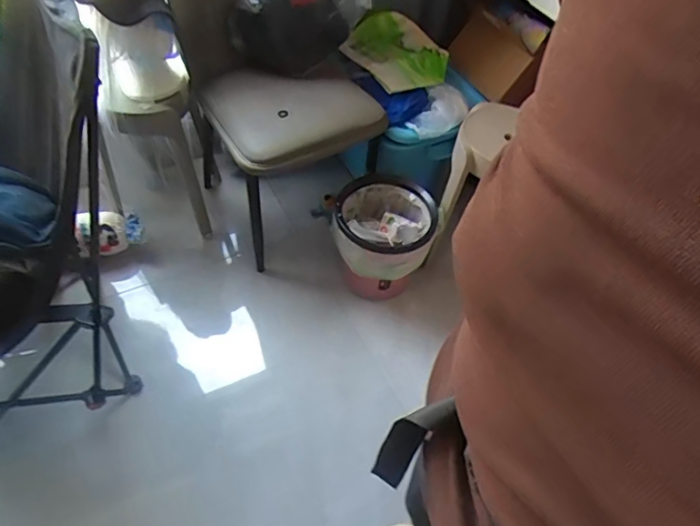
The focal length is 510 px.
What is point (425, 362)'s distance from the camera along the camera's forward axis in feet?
4.57

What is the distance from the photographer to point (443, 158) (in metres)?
1.44

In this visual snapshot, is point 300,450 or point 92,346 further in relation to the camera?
point 300,450

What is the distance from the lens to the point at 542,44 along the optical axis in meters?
1.46

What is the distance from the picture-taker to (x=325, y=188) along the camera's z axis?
176.1 centimetres

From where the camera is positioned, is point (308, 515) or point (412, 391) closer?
point (308, 515)

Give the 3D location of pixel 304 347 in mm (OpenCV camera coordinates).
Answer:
(-131, 239, 1456)

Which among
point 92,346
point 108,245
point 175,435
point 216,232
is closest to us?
point 92,346

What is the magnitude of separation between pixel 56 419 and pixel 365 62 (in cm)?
120.0

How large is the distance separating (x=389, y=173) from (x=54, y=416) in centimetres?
102.0

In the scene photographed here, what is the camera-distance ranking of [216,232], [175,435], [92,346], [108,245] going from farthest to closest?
[216,232]
[108,245]
[175,435]
[92,346]

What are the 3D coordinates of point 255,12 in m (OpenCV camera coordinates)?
(-0.227, -0.598, 1.222)

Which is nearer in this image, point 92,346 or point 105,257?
point 92,346

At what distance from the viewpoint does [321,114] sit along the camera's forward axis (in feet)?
4.22

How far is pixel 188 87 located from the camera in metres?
1.29

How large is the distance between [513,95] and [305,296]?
839mm

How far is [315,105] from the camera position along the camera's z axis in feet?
4.21

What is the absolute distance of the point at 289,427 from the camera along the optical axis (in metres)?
1.36

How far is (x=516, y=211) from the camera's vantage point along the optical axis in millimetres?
248

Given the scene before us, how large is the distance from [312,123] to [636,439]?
116.8 centimetres

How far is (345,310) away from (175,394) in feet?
1.69

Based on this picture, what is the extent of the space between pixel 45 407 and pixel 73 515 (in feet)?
0.83

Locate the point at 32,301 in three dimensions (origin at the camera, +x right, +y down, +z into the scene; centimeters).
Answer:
(-59.5, 7.2, 95.9)
